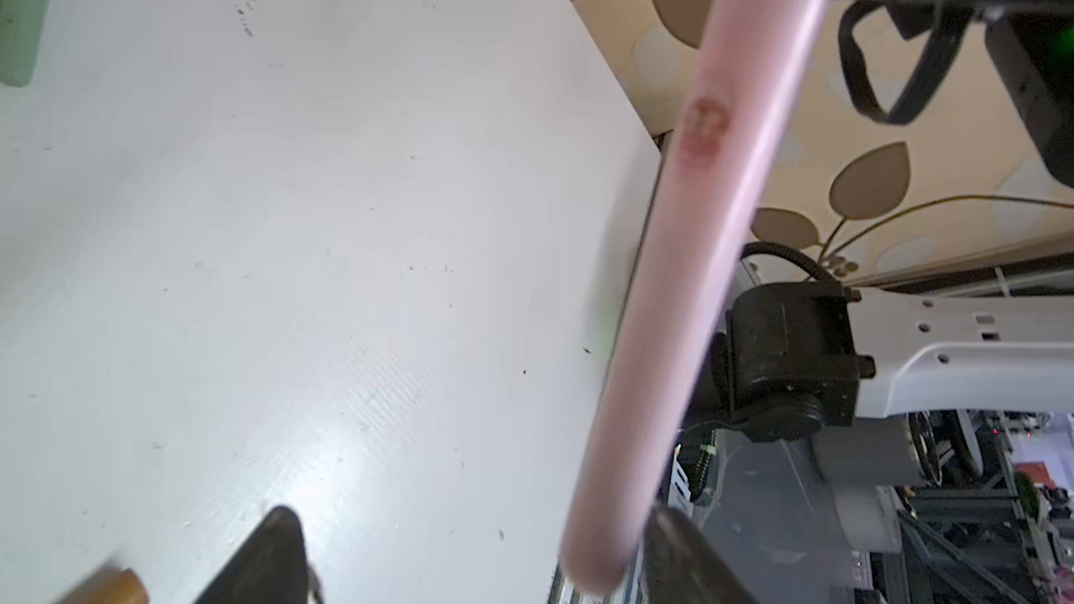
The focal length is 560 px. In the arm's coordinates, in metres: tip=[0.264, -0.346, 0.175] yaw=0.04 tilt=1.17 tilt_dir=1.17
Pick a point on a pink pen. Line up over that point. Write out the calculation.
Pink pen: at (712, 207)
Spot straight below the gripper: (480, 536)
Offset right in the image ≈ -0.016 m (as if seen from straight overhead; perspective puts the point's pixel right of the landing spot)
Offset up in the image ≈ 0.032 m
Image right, in the arm's axes = (cos(yaw), sin(yaw)) = (cos(0.04), sin(0.04)) = (0.999, 0.040)
Image up, in the arm's axes = (-sin(yaw), cos(yaw)) = (-0.040, 0.999)
Move = offset right · image right + offset up · image up = -0.016 · (0.999, 0.040) + 0.032 · (-0.040, 0.999) = (-0.017, 0.031) m
New position = tip + move = (0.264, -0.346) + (-0.017, 0.031) = (0.247, -0.315) m
Length of the move = √((-0.017)² + 0.031²) = 0.035 m
Lined up before moving (within 0.02 m)? 0.035 ≥ 0.02, so no
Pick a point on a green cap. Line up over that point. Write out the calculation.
Green cap: at (12, 2)
Spot straight below the gripper: (480, 536)
Offset right in the image ≈ -0.097 m
Offset up in the image ≈ 0.157 m
Image right, in the arm's axes = (cos(yaw), sin(yaw)) = (cos(0.04), sin(0.04)) = (0.999, 0.040)
Image up, in the arm's axes = (-sin(yaw), cos(yaw)) = (-0.040, 0.999)
Move = offset right · image right + offset up · image up = -0.097 · (0.999, 0.040) + 0.157 · (-0.040, 0.999) = (-0.103, 0.153) m
New position = tip + move = (0.264, -0.346) + (-0.103, 0.153) = (0.161, -0.193) m
Length of the move = √((-0.103)² + 0.153²) = 0.184 m
Lined up before moving (within 0.02 m)? 0.184 ≥ 0.02, so no
